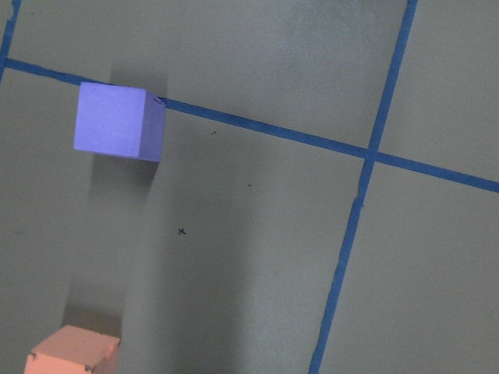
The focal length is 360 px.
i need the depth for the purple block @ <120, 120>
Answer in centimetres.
about 31.3 centimetres
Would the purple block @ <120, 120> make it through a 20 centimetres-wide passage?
yes
